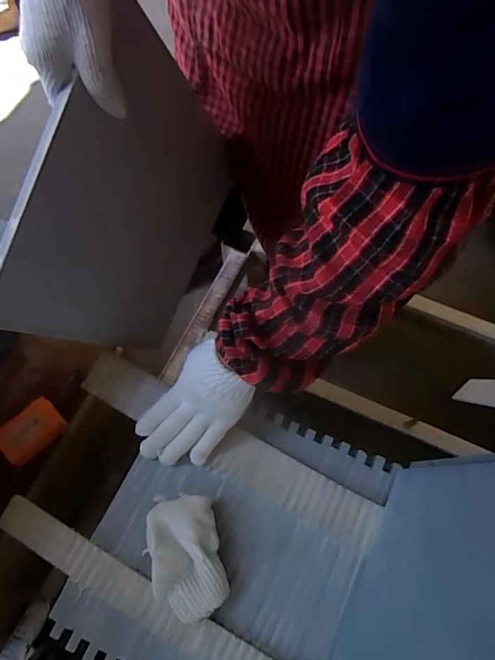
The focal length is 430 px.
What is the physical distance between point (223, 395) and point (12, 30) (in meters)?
1.643

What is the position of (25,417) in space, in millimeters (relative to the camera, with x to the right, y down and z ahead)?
(-335, 136, 644)

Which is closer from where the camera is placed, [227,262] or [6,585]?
[6,585]

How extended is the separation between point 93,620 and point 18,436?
12.37 inches

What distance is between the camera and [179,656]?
41.2cm

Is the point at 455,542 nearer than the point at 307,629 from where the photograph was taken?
Yes

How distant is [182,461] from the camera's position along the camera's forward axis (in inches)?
19.50

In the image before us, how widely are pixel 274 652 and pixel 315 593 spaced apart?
0.070m

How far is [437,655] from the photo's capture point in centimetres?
36.9

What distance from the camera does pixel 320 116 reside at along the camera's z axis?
46.6 cm

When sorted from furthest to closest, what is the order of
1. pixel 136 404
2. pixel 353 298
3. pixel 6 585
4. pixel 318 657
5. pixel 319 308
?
pixel 6 585 → pixel 136 404 → pixel 318 657 → pixel 319 308 → pixel 353 298

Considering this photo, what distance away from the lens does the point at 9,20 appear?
1.469 metres

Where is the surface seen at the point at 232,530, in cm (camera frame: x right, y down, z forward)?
(-1.7, 22.6, 46.3)

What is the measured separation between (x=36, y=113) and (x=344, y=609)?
4.887 feet

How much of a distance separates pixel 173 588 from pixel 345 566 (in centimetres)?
18.1

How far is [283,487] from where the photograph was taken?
47.4 centimetres

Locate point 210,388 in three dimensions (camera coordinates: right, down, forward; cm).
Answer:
(-3.9, 6.2, 44.4)

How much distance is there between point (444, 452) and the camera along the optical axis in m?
0.777

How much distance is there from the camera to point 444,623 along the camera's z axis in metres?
0.377

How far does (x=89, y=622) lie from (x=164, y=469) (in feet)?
0.566

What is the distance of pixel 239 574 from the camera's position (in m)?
0.444

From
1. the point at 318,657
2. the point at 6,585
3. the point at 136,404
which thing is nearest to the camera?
the point at 318,657

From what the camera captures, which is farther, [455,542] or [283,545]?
[283,545]
